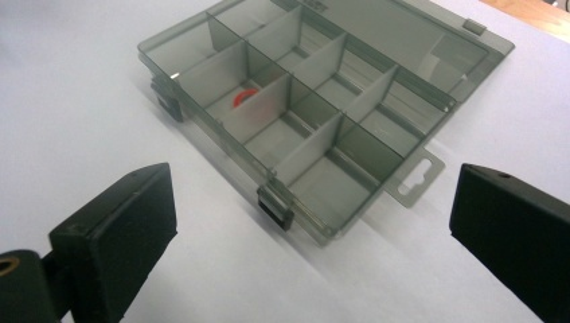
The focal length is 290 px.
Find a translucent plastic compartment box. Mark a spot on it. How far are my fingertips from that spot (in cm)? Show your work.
Where the fingertips would meet: at (307, 178), depth ≈ 11.2 cm
Translucent plastic compartment box: at (321, 84), depth ≈ 25.2 cm
Forward = object depth − fingertip depth = 25.2 − 11.2 = 14.0 cm
Right of the fingertips ≈ 2.4 cm
Down from the fingertips ≈ -7.3 cm
Straight-line distance = √(forward² + right² + down²) = √(14.0² + 2.4² + (-7.3)²) = 16.0 cm
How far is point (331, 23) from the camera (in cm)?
23.3
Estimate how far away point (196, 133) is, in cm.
22.7
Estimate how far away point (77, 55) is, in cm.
26.4
